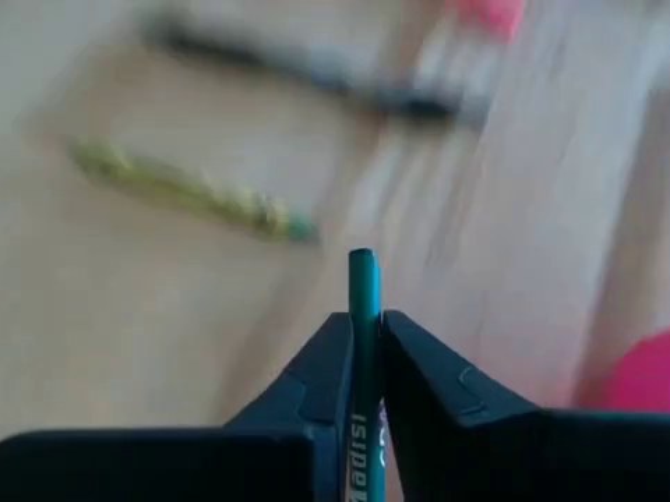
- What is the range offset of pixel <306, 221> behind the teal-green pencil at <363, 328>?
- 5.9 cm
- Which has the lower depth value, pixel <365, 432> or pixel <83, 162>?
- Pixel <365, 432>
- Quick one: pixel <599, 43> or pixel <101, 177>, which is farther out from the camera?
- Pixel <599, 43>
- Need depth of pixel <127, 385> from the camera.
- 13.4 cm
- Range to pixel <157, 325>?
- 14.1 cm
- Let me check the distance from pixel <306, 221> to the teal-green pencil at <363, 328>.
- 6.7 cm
